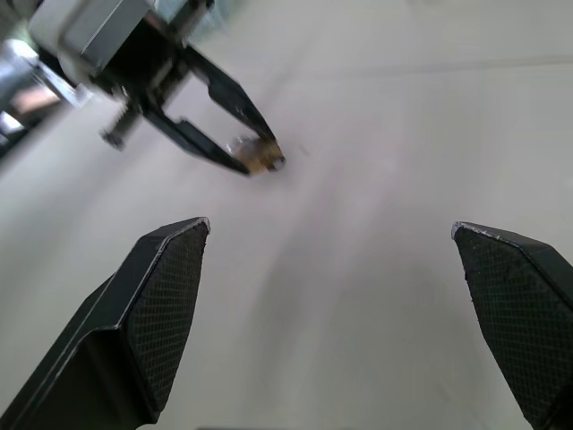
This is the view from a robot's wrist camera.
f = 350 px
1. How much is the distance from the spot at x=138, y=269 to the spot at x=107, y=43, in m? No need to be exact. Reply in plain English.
The actual distance between the spot at x=138, y=269 and the spot at x=107, y=43 is close to 0.12 m.
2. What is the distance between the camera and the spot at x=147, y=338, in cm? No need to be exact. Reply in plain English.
The distance from the camera to the spot at x=147, y=338 is 6 cm.
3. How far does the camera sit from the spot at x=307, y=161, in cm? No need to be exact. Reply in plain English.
The z-distance from the camera to the spot at x=307, y=161 is 25 cm.
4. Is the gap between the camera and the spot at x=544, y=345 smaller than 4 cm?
Nope.
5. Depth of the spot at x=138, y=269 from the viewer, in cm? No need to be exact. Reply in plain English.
Along the camera's viewing axis, the spot at x=138, y=269 is 7 cm out.
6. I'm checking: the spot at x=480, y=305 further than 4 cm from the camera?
Yep.
